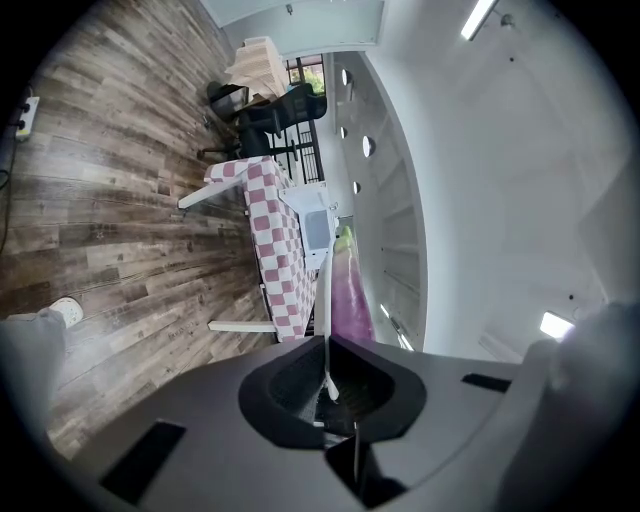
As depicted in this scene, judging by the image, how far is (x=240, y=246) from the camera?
59.93 inches

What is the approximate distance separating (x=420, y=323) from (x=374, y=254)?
4.109 m

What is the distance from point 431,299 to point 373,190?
4.802 m

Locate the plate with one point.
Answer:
(322, 291)

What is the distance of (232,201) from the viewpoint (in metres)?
1.423

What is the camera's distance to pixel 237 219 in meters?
1.500

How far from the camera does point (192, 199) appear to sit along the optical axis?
0.764 m

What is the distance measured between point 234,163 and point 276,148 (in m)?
1.033

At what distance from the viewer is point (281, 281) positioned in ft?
2.533

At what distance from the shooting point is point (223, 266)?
48.40 inches

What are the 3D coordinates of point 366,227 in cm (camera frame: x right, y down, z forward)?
(173.7, -117.3, 561.7)

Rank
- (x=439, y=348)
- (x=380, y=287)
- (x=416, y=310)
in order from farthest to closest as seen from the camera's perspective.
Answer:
(x=380, y=287), (x=416, y=310), (x=439, y=348)

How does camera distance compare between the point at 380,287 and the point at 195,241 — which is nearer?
the point at 195,241

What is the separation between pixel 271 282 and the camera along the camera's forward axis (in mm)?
779

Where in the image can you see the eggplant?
(350,301)

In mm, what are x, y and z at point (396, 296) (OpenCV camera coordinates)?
(2700, 1393, 5019)

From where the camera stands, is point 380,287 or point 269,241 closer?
point 269,241

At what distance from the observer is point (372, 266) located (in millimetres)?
5948

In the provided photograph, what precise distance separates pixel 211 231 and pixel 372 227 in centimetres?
549.2
